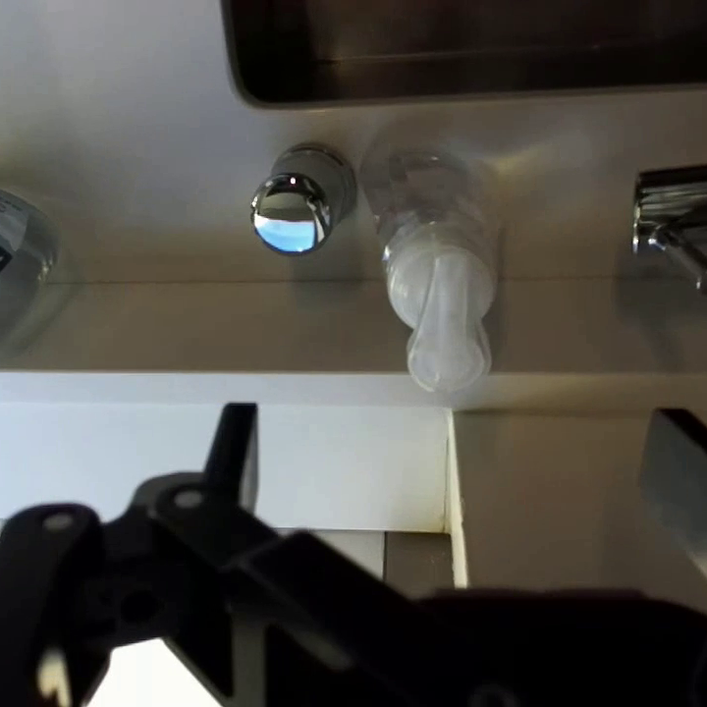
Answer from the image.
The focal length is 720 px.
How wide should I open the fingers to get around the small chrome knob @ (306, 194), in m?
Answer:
Approximately 0.039 metres.
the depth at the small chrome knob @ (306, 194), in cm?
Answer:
Its depth is about 33.7 centimetres.
